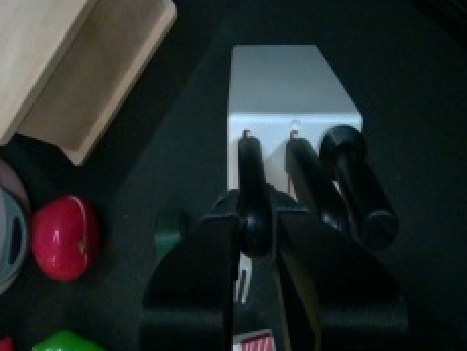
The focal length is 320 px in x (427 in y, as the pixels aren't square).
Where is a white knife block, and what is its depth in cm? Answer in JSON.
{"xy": [291, 86], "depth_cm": 22.0}
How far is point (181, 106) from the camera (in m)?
0.33
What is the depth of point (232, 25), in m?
0.33
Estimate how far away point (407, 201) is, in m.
0.30
